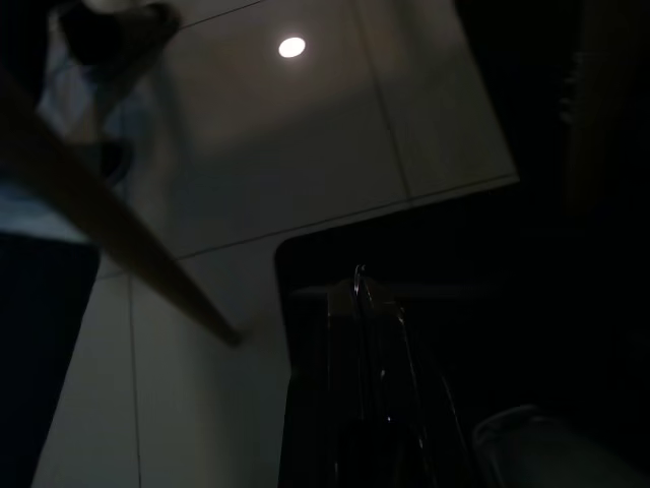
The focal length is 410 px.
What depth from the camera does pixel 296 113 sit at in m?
0.852

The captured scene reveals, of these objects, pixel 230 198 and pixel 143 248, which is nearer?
pixel 143 248

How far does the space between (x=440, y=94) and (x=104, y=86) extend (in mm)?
770

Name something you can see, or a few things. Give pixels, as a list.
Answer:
- table leg [113,224]

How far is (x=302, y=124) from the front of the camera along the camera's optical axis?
0.844 m

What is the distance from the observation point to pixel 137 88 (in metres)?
0.936

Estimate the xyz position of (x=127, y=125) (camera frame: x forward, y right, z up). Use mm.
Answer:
(910, -443, 267)

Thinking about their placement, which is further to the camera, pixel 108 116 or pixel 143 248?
pixel 108 116

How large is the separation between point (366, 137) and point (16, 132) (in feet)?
2.092

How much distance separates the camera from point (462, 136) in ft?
2.590

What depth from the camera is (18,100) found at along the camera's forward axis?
0.264 meters

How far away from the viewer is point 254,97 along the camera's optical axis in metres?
0.876

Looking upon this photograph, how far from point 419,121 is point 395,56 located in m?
0.160

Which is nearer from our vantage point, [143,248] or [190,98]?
[143,248]

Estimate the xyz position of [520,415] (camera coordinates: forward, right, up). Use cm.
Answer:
(33.8, 16.3, -14.2)

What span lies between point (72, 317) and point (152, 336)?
0.602 feet

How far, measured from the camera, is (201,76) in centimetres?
91.3

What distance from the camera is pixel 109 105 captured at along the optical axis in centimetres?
93.8
